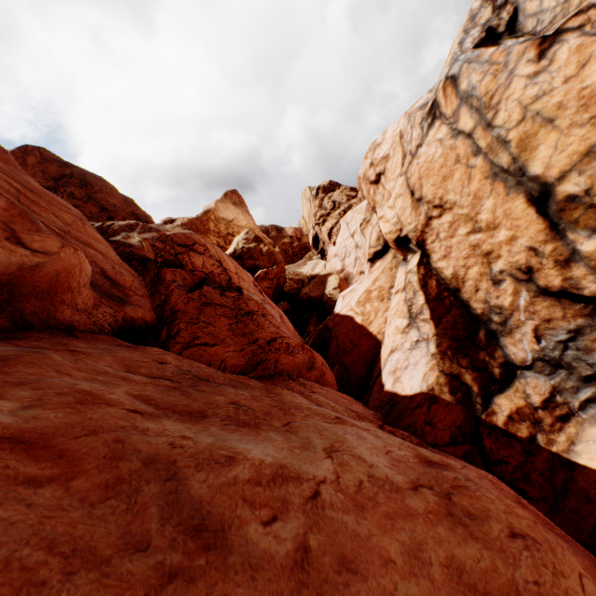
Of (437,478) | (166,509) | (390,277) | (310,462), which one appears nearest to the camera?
(166,509)

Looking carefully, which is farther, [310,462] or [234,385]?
[234,385]

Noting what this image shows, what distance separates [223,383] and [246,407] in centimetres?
215

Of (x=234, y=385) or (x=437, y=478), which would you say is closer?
(x=437, y=478)

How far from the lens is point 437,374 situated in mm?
13438

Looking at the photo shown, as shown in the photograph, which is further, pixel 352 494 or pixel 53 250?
pixel 53 250

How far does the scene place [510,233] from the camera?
12.3 m

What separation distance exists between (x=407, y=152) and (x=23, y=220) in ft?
56.2

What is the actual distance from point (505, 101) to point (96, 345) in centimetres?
1600

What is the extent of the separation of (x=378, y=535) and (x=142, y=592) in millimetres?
2949

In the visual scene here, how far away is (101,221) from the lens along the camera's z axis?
101 feet

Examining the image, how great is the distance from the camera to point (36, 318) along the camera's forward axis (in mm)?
8578

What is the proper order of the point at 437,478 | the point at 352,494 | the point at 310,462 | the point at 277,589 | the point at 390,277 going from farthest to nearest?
the point at 390,277 > the point at 437,478 > the point at 310,462 > the point at 352,494 > the point at 277,589

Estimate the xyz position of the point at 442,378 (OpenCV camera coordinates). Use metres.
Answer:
(6.48, 3.60, 13.34)

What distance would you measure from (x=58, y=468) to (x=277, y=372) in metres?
10.6

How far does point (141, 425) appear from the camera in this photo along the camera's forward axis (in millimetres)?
4617

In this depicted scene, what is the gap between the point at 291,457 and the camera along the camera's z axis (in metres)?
4.95

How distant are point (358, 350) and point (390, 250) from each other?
8025 millimetres

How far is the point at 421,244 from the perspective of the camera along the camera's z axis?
15906mm

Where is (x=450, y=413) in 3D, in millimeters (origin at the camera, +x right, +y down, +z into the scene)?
(6315, 4770, 12359)

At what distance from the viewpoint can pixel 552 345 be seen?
12.4 m

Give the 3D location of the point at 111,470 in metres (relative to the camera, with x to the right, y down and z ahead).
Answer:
(-2.28, 2.11, 3.64)

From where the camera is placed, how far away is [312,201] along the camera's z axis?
57.3 metres
